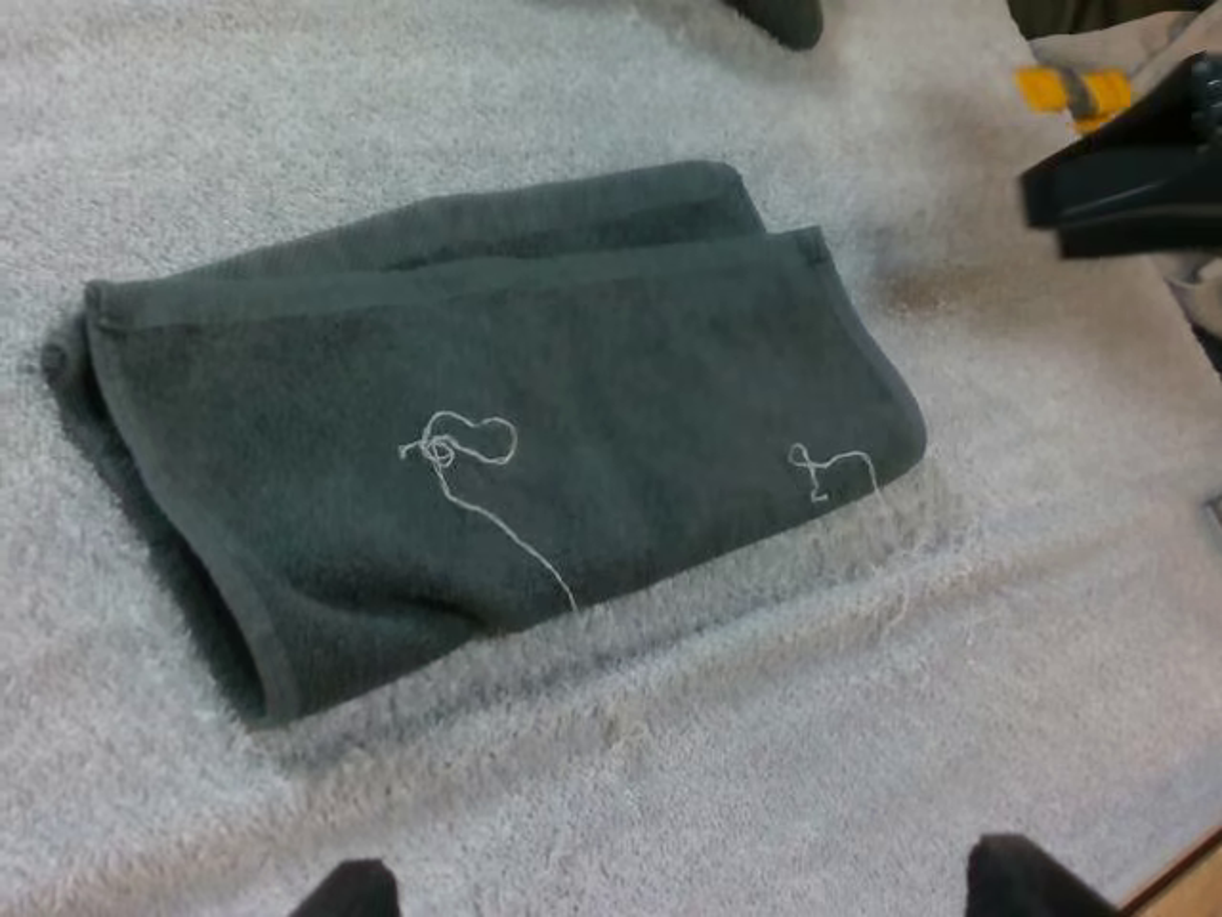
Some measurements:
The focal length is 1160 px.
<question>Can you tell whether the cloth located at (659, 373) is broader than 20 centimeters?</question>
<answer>no</answer>
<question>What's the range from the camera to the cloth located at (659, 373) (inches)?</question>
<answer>15.0</answer>
